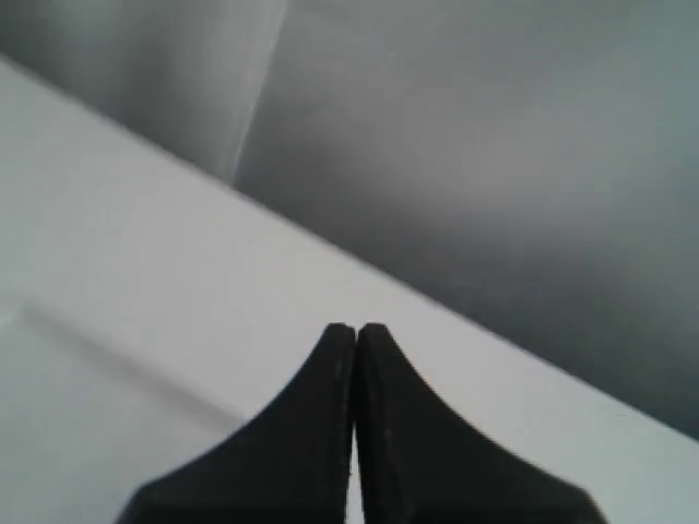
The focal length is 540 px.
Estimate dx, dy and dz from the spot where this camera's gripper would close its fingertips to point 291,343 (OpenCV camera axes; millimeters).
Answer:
(-46, 45, 295)

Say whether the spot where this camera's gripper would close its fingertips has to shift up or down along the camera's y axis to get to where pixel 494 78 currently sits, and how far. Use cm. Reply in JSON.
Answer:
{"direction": "up", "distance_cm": 17.4}

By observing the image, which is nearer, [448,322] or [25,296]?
[25,296]

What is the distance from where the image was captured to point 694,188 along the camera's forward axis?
18.10 inches

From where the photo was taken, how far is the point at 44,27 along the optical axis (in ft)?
1.973

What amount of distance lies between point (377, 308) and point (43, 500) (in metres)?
0.270

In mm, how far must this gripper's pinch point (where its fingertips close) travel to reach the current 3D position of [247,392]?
274

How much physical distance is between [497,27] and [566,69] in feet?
0.215

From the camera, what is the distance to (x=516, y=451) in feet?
1.363

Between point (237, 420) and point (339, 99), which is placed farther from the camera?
point (339, 99)

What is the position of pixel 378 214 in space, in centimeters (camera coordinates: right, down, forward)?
(3.3, -2.9, 58.0)

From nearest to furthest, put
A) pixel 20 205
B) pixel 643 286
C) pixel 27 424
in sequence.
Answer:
pixel 27 424 → pixel 20 205 → pixel 643 286

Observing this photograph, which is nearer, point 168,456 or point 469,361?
point 168,456

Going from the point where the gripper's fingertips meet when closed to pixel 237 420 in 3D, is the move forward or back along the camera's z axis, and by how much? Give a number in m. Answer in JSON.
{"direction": "forward", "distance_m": 0.238}

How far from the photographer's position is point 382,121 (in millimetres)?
524

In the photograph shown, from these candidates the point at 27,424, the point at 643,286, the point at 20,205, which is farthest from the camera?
the point at 643,286

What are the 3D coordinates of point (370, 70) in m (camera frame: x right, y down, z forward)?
(0.021, -0.159, 0.501)

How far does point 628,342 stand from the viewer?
560 mm

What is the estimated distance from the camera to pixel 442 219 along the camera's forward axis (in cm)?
55.8

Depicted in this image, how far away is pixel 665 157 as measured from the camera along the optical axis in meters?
0.454

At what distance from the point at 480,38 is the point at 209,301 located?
309 mm

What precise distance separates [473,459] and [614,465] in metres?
0.448

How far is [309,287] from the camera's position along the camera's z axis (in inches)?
18.06

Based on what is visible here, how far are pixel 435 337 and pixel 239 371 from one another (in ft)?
0.569

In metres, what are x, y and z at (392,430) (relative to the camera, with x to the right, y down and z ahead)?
(0.006, 0.026, 0.073)

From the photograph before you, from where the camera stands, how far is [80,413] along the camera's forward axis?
333 mm

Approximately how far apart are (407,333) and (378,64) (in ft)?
0.802
